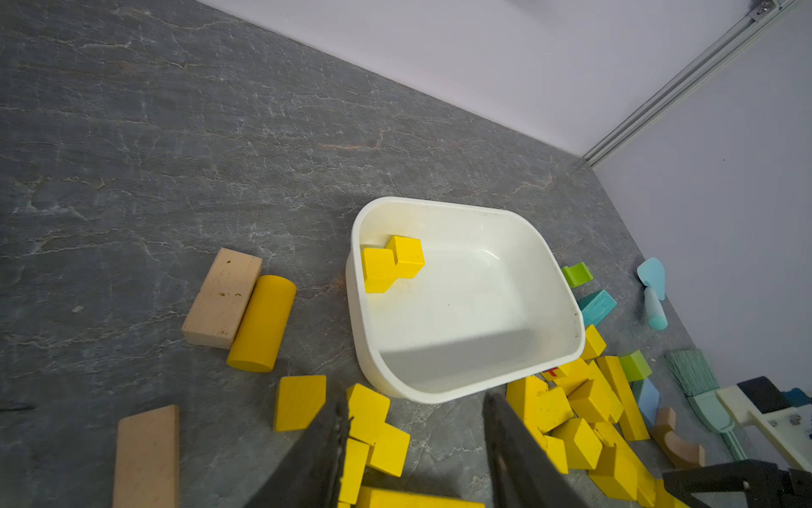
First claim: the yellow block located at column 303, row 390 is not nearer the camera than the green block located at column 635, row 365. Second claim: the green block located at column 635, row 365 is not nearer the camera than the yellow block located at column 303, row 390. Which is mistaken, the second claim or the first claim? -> the first claim
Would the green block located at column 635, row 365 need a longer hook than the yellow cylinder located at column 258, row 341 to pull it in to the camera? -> yes
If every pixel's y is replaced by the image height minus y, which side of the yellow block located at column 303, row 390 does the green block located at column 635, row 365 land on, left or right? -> right
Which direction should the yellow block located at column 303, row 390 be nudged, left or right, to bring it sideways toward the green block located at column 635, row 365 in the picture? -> right
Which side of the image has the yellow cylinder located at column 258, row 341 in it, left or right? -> left
